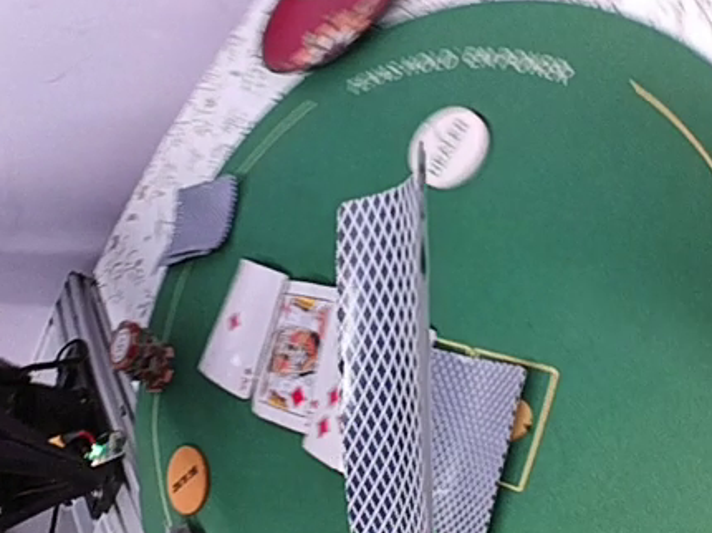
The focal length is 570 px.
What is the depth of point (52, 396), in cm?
43.4
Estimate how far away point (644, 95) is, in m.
0.25
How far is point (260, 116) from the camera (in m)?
0.43
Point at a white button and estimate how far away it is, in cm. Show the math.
Pixel: (449, 146)
Opposite edges: (426, 171), (481, 116)
Size in the image = sqrt((481 - 426)^2 + (171 - 116)^2) = 78 px
Actual size: about 4.3 cm
Distance from the camera = focal length * actual size / size in the image = 570 * 4.3 / 78 = 31.4 cm
